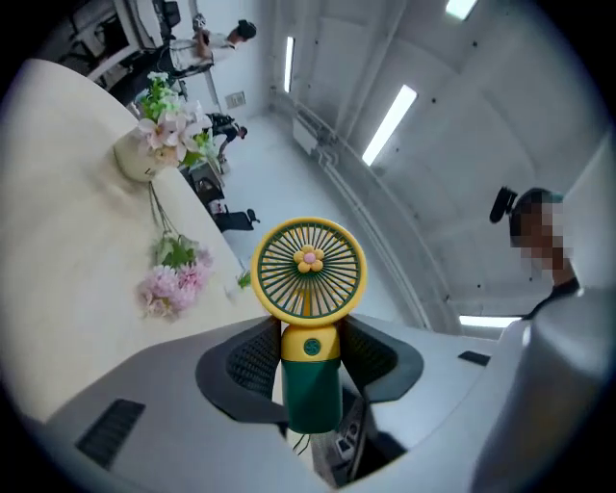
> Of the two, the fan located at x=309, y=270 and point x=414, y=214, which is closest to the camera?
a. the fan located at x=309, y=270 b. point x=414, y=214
a. the fan located at x=309, y=270
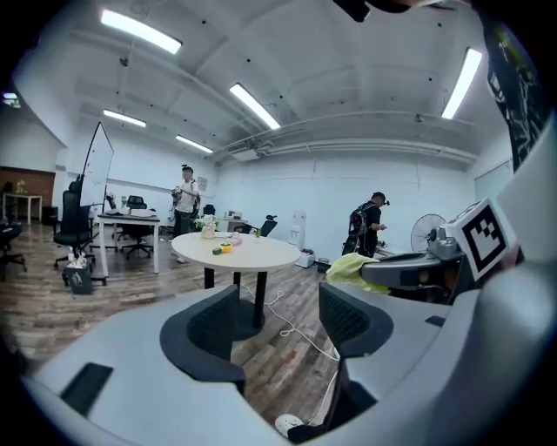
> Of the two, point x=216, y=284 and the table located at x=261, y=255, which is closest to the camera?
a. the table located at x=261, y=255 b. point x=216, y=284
a. the table located at x=261, y=255
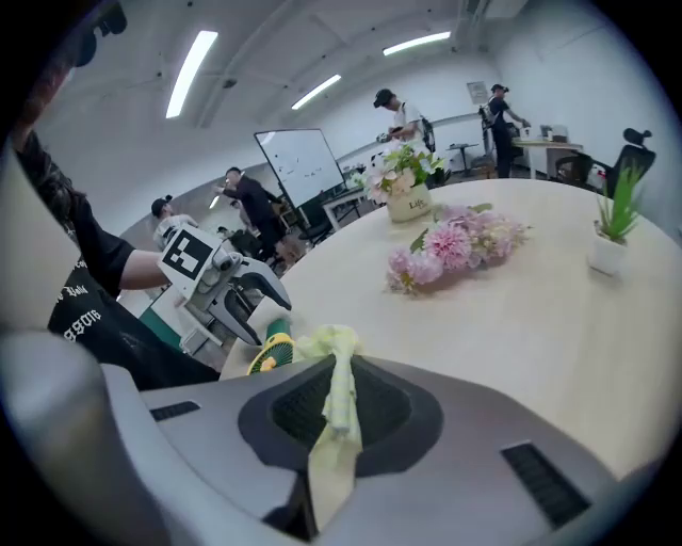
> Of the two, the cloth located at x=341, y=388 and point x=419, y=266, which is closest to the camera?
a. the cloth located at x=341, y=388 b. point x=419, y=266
a. the cloth located at x=341, y=388
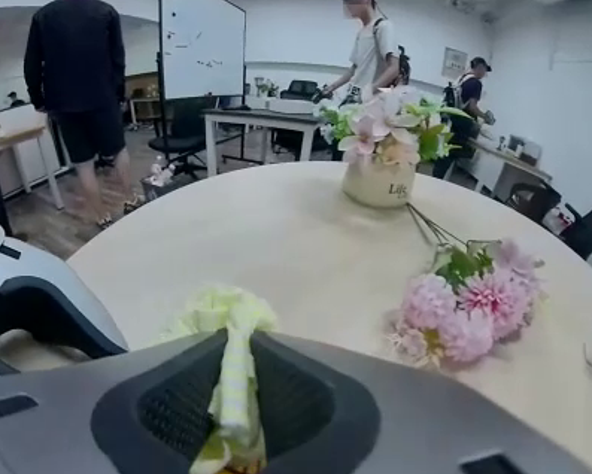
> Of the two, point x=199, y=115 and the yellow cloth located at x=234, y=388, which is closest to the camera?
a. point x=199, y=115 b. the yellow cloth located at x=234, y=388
b. the yellow cloth located at x=234, y=388
